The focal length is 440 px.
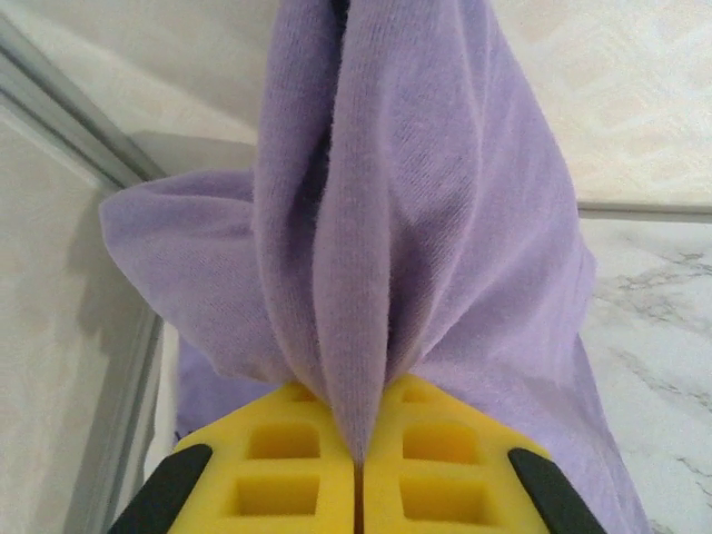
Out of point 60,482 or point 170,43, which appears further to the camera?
point 60,482

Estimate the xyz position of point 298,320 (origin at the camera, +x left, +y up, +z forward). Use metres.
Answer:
(0.009, -0.010, 0.074)

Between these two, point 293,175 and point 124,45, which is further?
point 124,45

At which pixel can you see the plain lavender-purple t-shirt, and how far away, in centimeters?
(422, 200), 7.5 centimeters

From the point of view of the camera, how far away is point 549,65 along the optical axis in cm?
23.4

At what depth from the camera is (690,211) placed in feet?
1.175

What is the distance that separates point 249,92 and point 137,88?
80 millimetres

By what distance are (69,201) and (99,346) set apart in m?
0.129

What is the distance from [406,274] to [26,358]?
0.345 meters

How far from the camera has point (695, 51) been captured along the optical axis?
0.216 metres

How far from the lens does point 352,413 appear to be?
66mm

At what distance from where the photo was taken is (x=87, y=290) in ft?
1.200

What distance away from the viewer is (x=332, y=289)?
0.065m

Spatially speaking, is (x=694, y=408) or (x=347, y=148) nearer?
(x=347, y=148)

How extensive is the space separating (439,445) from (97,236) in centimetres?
38.6

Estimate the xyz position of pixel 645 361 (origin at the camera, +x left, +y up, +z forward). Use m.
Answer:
(-0.220, -0.072, 0.325)

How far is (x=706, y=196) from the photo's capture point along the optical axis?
341mm

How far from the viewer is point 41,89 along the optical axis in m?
0.285
